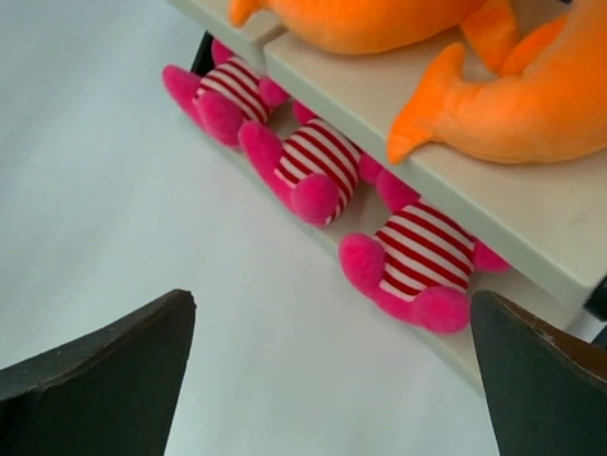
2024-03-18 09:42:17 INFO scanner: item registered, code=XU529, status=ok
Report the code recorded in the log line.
The code recorded in the log line is XU529.
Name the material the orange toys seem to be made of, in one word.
Plush
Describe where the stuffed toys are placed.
The stuffed toys are sitting on pale, cream-coloured shelves.
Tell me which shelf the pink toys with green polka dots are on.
The pink toys have red and white stripes rather than green polka dots, and they are on the lower shelf.
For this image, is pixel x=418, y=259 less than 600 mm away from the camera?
Yes.
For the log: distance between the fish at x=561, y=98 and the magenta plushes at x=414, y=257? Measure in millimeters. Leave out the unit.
193
